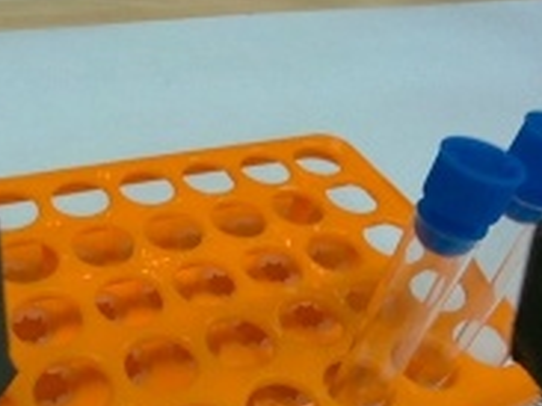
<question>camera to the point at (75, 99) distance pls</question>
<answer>Approx. 33.2 cm.</answer>
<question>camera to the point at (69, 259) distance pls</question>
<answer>Approx. 17.7 cm.</answer>
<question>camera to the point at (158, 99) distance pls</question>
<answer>Approx. 34.9 cm.</answer>
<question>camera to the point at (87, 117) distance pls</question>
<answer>Approx. 32.2 cm.</answer>
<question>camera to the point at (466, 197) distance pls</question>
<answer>Approx. 12.3 cm.</answer>
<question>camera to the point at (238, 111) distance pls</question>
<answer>Approx. 35.5 cm.</answer>
